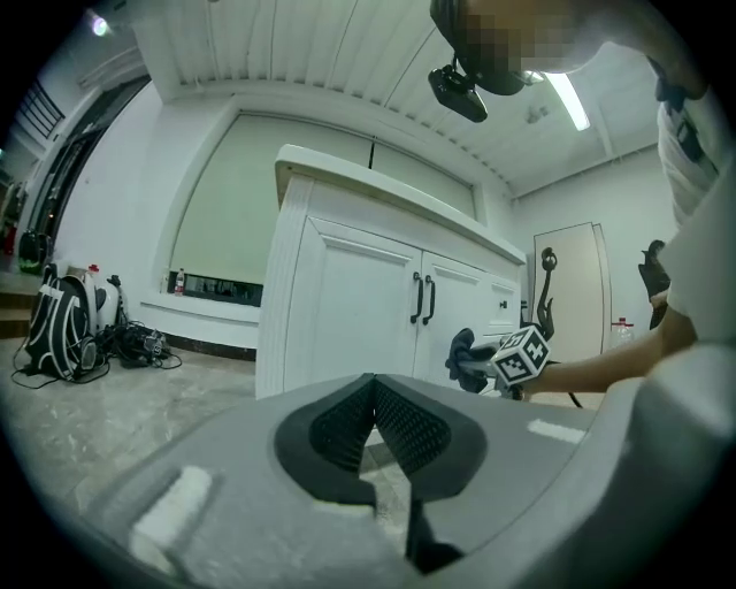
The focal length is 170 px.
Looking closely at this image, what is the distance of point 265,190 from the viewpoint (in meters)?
1.297

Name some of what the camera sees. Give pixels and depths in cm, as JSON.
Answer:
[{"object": "cloth", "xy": [467, 354], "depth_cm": 36.4}, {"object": "doors", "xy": [378, 310], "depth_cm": 36.0}]

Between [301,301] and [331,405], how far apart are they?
0.809 feet

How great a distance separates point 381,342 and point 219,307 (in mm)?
1246

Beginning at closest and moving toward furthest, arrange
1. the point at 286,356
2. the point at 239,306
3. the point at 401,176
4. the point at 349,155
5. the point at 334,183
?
1. the point at 286,356
2. the point at 334,183
3. the point at 239,306
4. the point at 349,155
5. the point at 401,176

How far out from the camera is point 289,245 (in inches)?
11.31

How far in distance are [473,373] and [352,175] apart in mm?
492

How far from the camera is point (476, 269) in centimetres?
50.9

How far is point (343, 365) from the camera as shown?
0.319 metres

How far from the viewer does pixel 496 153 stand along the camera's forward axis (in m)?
1.844

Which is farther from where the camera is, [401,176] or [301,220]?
[401,176]

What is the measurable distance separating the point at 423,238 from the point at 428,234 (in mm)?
23

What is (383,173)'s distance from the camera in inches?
68.52

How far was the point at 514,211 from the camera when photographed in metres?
2.478

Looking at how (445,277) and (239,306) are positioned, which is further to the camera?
(239,306)

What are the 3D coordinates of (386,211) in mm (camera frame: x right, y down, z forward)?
(39, -184, 380)

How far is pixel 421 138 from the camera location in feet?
5.583

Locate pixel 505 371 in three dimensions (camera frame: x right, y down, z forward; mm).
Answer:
(237, 141, 243)
